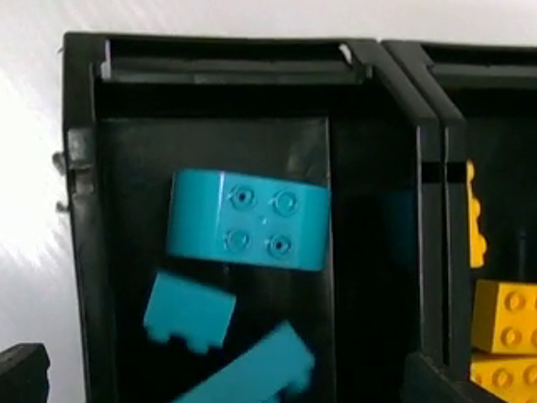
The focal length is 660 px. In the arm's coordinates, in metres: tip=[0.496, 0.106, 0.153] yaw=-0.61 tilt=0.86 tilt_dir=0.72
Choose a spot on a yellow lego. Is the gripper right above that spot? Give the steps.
Yellow lego: pixel (512, 320)
Spot straight below the gripper: (158, 320)
Gap right in the picture: about 0.158 m
Gap up in the picture: about -0.002 m
Picture right, in the arm's axes = (cos(yaw), sin(yaw)) = (cos(-0.61), sin(-0.61)) = (0.820, -0.573)
Picture up, in the arm's axes = (-sin(yaw), cos(yaw)) = (0.573, 0.820)
Move = gap right * picture right + gap up * picture up = 0.158 * (0.820, -0.573) + (-0.002) * (0.573, 0.820) = (0.128, -0.092) m
New position = tip + move = (0.496, 0.106) + (0.128, -0.092) = (0.624, 0.014) m
Length of the move = sqrt(0.128^2 + (-0.092)^2) = 0.158 m
Lined up (within 0.02 m)? 0.158 >= 0.02, so no
